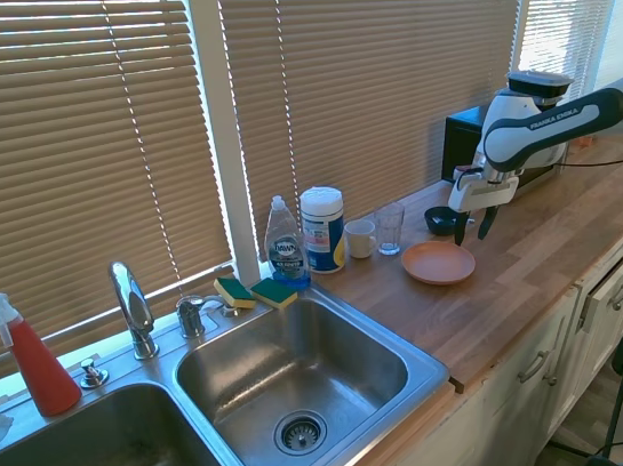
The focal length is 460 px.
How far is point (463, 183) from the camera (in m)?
0.977
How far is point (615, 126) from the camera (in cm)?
72.5
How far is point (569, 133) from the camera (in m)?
0.759
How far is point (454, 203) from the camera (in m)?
0.997
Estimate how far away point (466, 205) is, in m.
1.004
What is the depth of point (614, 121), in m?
0.718
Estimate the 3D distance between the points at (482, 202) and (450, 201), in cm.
8.6
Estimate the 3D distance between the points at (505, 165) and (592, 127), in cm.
16.0
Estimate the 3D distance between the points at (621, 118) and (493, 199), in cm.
36.8
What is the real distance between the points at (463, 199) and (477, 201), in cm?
5.2
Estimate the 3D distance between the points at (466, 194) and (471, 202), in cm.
3.3
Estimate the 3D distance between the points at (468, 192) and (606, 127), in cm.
31.0
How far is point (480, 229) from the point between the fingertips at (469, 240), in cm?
4.6
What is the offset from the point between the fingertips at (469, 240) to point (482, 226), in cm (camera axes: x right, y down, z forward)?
3.6, -3.4, 1.0
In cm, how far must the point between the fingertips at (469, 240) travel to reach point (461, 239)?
5.2
